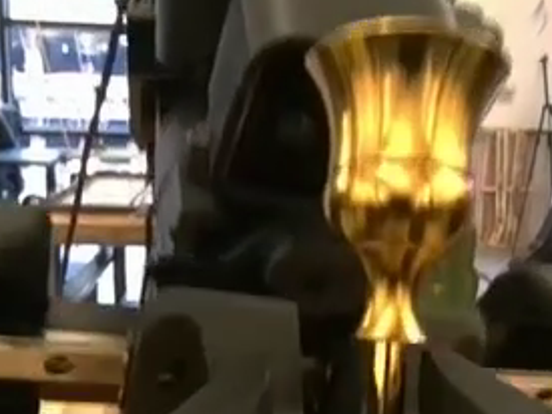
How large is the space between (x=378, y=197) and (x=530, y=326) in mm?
98

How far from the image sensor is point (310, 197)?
6.34 inches

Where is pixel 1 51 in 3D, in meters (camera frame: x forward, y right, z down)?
(4.383, -1.793, -1.005)

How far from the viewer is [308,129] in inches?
5.72

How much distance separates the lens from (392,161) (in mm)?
92

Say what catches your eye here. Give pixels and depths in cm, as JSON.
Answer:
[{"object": "cup", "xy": [408, 103], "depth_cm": 9.2}]

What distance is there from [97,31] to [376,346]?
465.2cm

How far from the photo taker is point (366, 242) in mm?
94

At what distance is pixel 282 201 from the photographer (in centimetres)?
16.1

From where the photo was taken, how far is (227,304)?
0.143 m

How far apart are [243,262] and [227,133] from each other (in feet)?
0.124

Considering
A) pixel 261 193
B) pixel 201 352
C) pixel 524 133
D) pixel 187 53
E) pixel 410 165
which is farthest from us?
pixel 524 133

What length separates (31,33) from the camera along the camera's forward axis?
4.394 metres

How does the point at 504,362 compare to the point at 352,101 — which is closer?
the point at 352,101

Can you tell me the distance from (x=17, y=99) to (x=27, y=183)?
641 millimetres

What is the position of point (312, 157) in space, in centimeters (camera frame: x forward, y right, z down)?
(15.2, 0.8, -1.1)

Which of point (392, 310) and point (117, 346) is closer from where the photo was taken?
point (392, 310)

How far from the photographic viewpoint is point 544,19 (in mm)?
4568
